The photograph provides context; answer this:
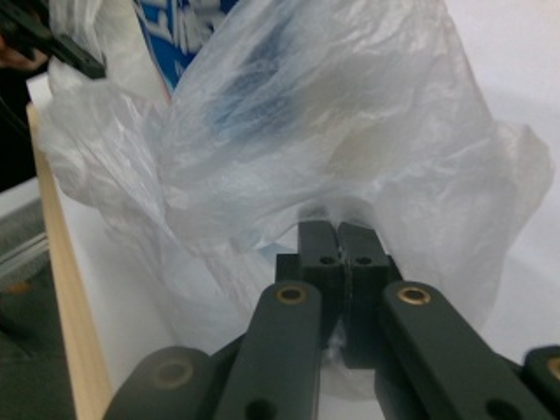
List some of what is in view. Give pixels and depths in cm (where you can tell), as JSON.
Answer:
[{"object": "pouch", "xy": [177, 34], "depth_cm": 14.8}, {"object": "crumpled bag", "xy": [336, 132]}]

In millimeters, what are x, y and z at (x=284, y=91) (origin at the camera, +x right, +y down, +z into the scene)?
(2, -40, 128)

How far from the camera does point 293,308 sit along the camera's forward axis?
0.223ft

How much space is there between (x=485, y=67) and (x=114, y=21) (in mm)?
306

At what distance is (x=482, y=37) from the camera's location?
34.9cm

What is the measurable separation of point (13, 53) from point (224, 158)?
31.8 centimetres

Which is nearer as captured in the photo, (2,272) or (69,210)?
(69,210)

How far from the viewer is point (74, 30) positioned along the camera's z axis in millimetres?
300

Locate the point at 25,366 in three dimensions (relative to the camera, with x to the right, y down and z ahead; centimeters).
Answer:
(-19.7, 12.2, 30.0)

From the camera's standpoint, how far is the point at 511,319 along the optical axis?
0.176 meters

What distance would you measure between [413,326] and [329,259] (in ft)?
0.093

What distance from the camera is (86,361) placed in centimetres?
22.9

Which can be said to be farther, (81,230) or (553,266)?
(81,230)

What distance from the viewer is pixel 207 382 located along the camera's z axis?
0.174ft

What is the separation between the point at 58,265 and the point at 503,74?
0.384 meters

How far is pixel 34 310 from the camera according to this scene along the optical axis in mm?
356

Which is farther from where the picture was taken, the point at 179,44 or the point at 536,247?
the point at 536,247

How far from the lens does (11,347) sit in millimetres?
316
